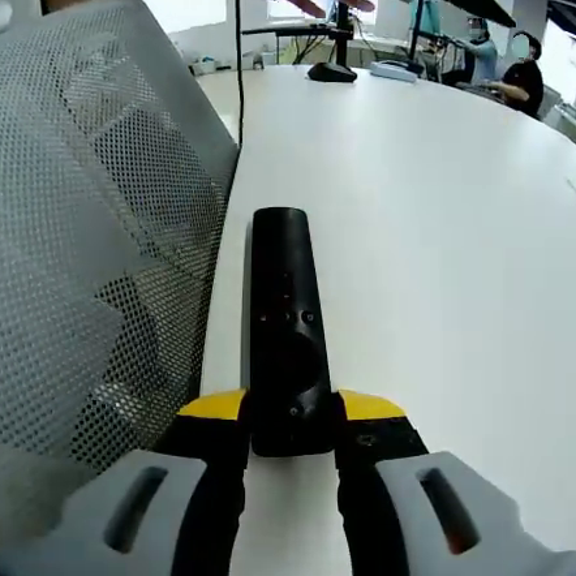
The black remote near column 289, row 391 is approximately 3.6 cm in width.
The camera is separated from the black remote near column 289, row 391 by 11.4 cm.
